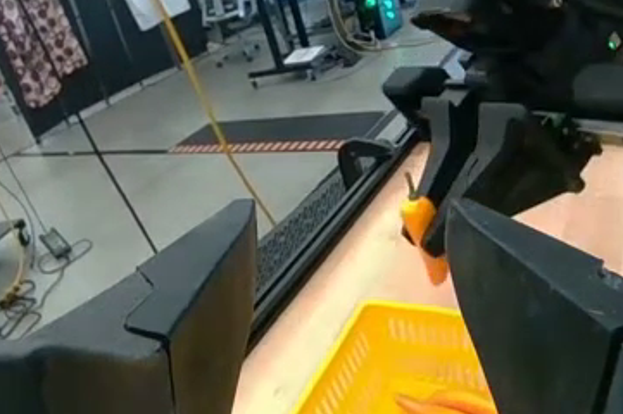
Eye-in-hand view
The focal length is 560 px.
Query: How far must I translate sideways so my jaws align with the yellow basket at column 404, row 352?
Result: That's 6 cm to the right.
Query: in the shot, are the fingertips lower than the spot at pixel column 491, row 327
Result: No.
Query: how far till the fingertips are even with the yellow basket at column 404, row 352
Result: It's 20 cm.
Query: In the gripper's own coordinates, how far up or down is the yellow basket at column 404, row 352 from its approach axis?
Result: Offset is 21 cm down.
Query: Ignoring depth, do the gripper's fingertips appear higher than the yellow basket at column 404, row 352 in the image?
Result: Yes.
